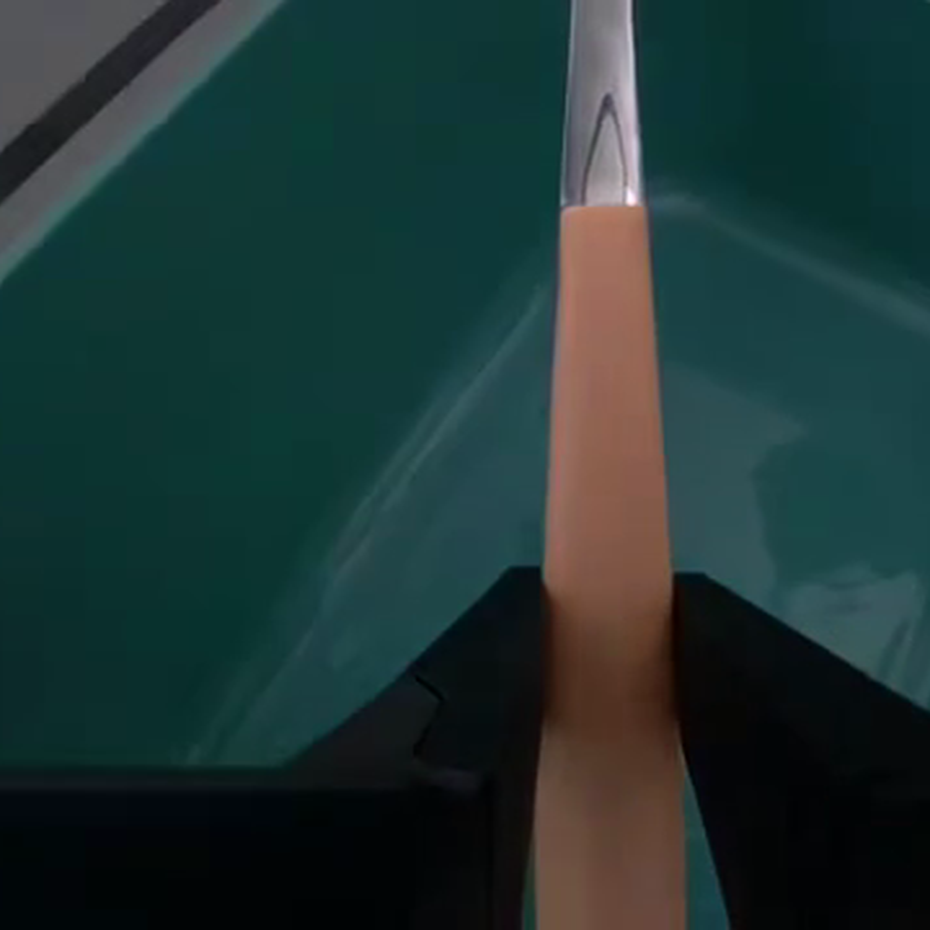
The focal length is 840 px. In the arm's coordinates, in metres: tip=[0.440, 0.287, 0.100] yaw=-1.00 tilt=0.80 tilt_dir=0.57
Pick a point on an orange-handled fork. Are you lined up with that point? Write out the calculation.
Orange-handled fork: at (603, 388)
Spot straight below the gripper: (622, 619)
Gap right in the image ≈ -0.003 m
Gap up in the image ≈ 0.025 m
Image right, in the arm's axes = (cos(yaw), sin(yaw)) = (cos(-1.00), sin(-1.00)) = (0.540, -0.841)
Image up, in the arm's axes = (-sin(yaw), cos(yaw)) = (0.841, 0.540)
Move = gap right × image right + gap up × image up = -0.003 × (0.540, -0.841) + 0.025 × (0.841, 0.540) = (0.019, 0.016) m
Target = tip + move = (0.440, 0.287) + (0.019, 0.016) = (0.459, 0.303) m
Length of the move = √(0.019² + 0.016²) = 0.025 m
Lined up (within 0.02 m)? 0.025 ≥ 0.02, so no
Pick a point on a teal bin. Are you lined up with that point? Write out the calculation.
Teal bin: at (102, 517)
Spot straight below the gripper: (622, 619)
Gap right in the image ≈ -0.085 m
Gap up in the image ≈ 0.024 m
Image right, in the arm's axes = (cos(yaw), sin(yaw)) = (cos(-1.00), sin(-1.00)) = (0.540, -0.841)
Image up, in the arm's axes = (-sin(yaw), cos(yaw)) = (0.841, 0.540)
Move = gap right × image right + gap up × image up = -0.085 × (0.540, -0.841) + 0.024 × (0.841, 0.540) = (-0.026, 0.084) m
Target = tip + move = (0.440, 0.287) + (-0.026, 0.084) = (0.414, 0.371) m
Length of the move = √((-0.026)² + 0.084²) = 0.088 m
Lined up (within 0.02 m)? 0.088 ≥ 0.02, so no
